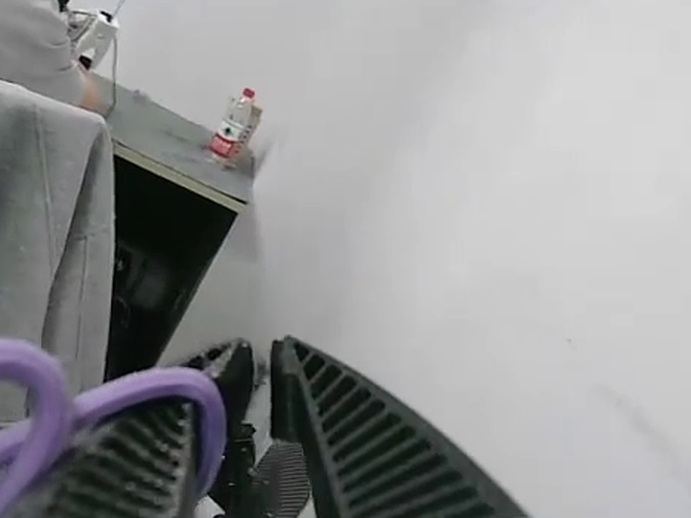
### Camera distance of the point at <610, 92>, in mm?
866

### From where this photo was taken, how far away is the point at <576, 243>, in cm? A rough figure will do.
82

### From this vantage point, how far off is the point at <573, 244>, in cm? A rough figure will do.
83

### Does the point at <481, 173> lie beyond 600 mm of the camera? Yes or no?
Yes

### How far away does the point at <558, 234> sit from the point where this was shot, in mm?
858

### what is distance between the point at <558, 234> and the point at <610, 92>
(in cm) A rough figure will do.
19

